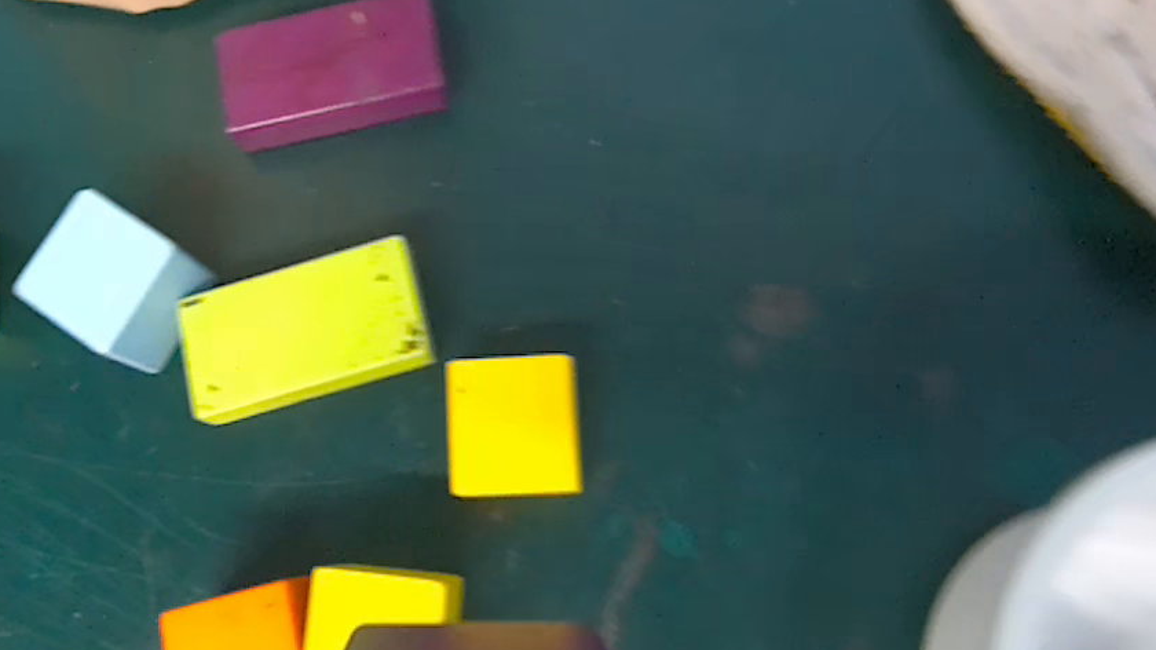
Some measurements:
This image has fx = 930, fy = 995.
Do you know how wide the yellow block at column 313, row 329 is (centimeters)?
~3.1 cm
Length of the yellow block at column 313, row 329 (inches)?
~2.4 in
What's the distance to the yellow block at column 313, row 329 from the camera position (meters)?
~0.230 m
